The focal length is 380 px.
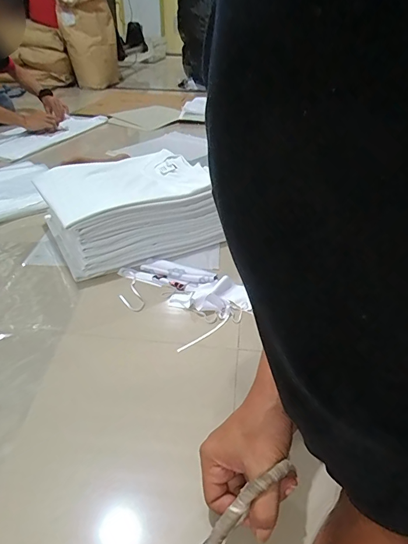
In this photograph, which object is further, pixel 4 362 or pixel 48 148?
pixel 48 148

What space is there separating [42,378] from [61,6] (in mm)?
2298

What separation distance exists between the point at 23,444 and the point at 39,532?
110mm

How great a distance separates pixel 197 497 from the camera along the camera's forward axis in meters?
0.408

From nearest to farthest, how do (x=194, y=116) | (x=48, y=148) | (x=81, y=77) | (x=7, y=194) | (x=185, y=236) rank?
(x=185, y=236)
(x=7, y=194)
(x=48, y=148)
(x=194, y=116)
(x=81, y=77)

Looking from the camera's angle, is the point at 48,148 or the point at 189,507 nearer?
the point at 189,507

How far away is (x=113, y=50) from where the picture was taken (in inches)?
99.12

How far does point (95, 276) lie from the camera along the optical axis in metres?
0.726

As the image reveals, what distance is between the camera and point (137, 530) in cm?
38.7

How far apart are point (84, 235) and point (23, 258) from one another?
180 millimetres

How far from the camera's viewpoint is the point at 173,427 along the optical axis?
1.601ft

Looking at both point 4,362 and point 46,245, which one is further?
point 46,245

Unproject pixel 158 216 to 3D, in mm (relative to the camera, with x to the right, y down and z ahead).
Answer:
(-91, -111, 755)

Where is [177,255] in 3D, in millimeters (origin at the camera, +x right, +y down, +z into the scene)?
(-55, -35, 794)

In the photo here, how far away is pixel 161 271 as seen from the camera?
742 mm

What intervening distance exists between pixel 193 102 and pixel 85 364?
5.298ft

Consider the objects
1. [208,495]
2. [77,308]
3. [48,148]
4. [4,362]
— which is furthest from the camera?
[48,148]

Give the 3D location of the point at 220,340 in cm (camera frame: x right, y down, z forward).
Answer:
(2.5, 10.9, 60.3)

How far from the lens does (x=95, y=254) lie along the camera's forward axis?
71.4 centimetres

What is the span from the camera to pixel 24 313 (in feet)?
2.103

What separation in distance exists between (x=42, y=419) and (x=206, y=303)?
296 millimetres

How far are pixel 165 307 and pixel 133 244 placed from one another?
0.161 m

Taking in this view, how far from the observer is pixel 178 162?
899mm
